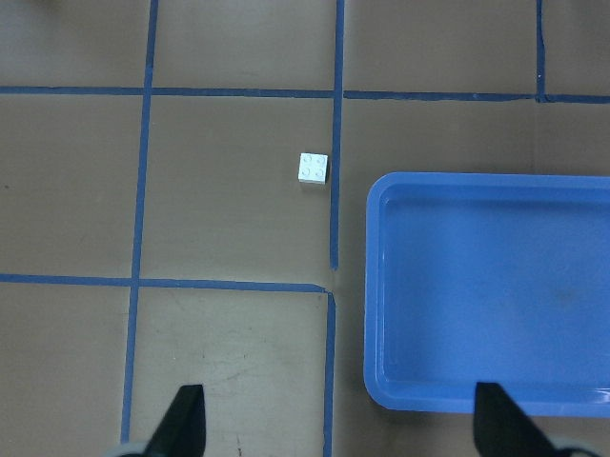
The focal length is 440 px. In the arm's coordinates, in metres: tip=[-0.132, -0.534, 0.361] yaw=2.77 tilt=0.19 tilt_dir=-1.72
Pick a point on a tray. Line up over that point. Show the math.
Tray: pixel (488, 266)
Going straight down, the gripper lands at: (331, 302)
Gap right in the image: about 0.186 m
Gap up in the image: about 0.043 m
Image right, in the arm's axes = (cos(yaw), sin(yaw)) = (cos(2.77), sin(2.77)) = (-0.932, 0.363)
Image up, in the arm's axes = (-sin(yaw), cos(yaw)) = (-0.363, -0.932)
Move = gap right * image right + gap up * image up = 0.186 * (-0.932, 0.363) + 0.043 * (-0.363, -0.932) = (-0.189, 0.027) m
Target = tip + move = (-0.132, -0.534) + (-0.189, 0.027) = (-0.321, -0.507) m
Distance to move = sqrt((-0.189)^2 + 0.027^2) = 0.191 m
Lined up to begin with (within 0.02 m)? 0.191 >= 0.02, so no
